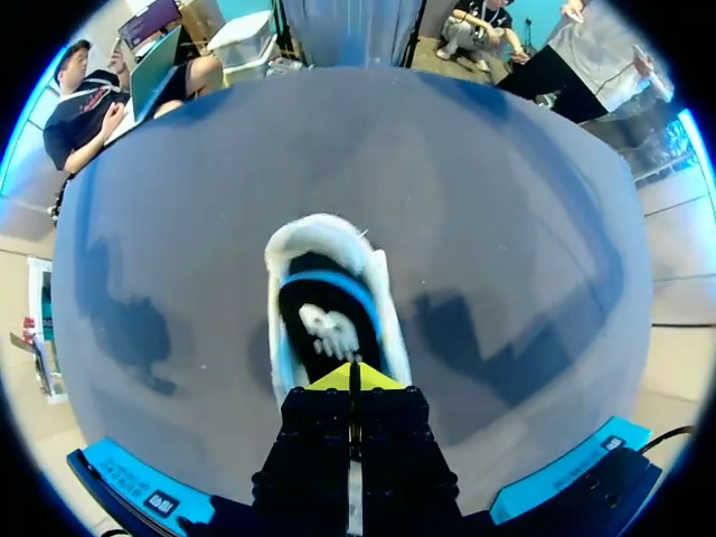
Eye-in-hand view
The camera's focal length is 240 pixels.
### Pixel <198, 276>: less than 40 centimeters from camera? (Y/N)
Y

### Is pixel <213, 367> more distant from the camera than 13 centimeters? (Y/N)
Y

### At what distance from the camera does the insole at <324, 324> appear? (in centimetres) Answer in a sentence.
Along the camera's viewing axis, the insole at <324, 324> is 13.1 centimeters out.

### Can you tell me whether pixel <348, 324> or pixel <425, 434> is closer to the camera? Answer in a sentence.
Of the two, pixel <348, 324> and pixel <425, 434>, the one nearest the camera is pixel <425, 434>.

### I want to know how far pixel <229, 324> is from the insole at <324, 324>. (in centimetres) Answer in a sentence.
Going straight from pixel <229, 324> to the insole at <324, 324> covers 13.9 centimeters.

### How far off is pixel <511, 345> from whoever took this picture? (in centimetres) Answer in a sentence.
Pixel <511, 345> is at a depth of 21.3 centimeters.

